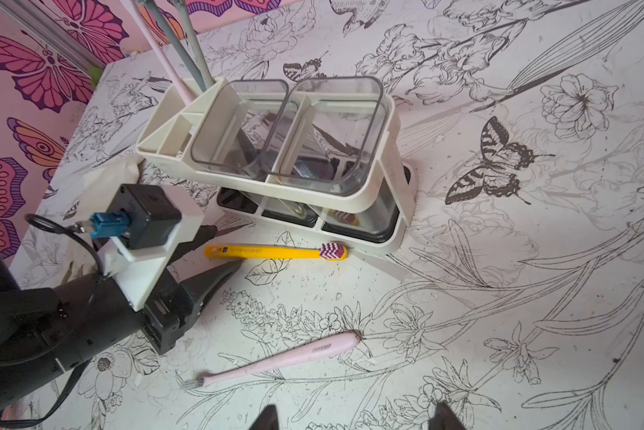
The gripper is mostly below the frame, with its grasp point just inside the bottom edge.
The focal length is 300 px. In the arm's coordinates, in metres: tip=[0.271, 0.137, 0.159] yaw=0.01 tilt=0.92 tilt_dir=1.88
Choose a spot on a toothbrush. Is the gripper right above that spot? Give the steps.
Toothbrush: pixel (327, 347)
Where the gripper would land: (429, 403)
Gap right in the picture ≈ -0.081 m
Gap up in the picture ≈ 0.040 m
Picture right, in the arm's axes = (cos(yaw), sin(yaw)) = (cos(0.01), sin(0.01)) = (1.000, 0.010)
Picture up, in the arm's axes = (-sin(yaw), cos(yaw)) = (-0.010, 1.000)
Move = gap right * picture right + gap up * picture up = -0.081 * (1.000, 0.010) + 0.040 * (-0.010, 1.000) = (-0.081, 0.039) m
New position = tip + move = (0.271, 0.137) + (-0.081, 0.039) = (0.190, 0.176) m
Length of the move = sqrt((-0.081)^2 + 0.039^2) = 0.090 m
Lined up (within 0.02 m)? 0.090 >= 0.02, so no
